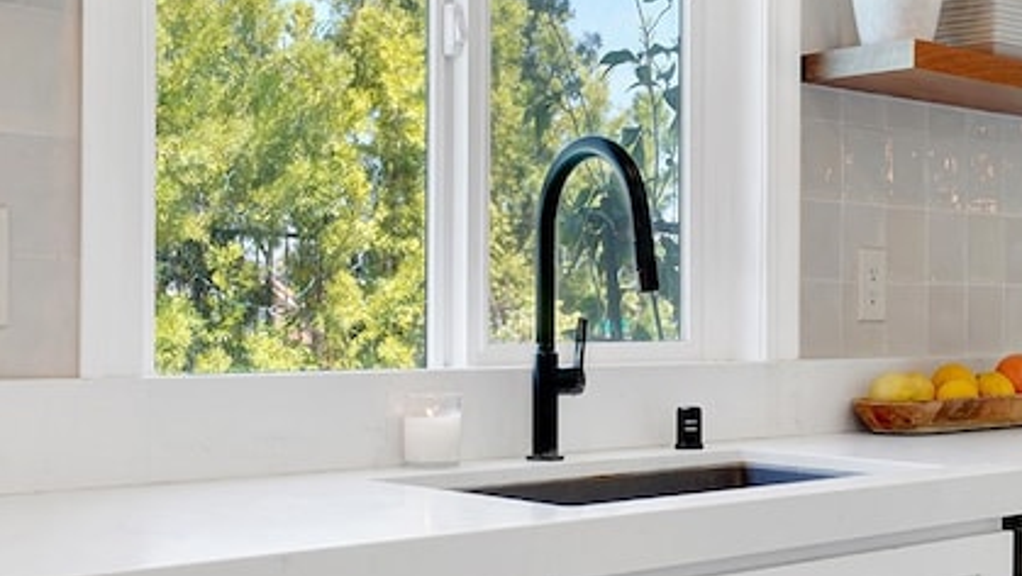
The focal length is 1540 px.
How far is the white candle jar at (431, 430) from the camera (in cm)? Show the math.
Endpoints: (431, 393), (431, 466)
Real size ≈ 9.1 cm
Size in the image = 466 − 393 = 73 px
Depth = focal length × real size / size in the image = 1540 × 9.1 / 73 = 192.0 cm
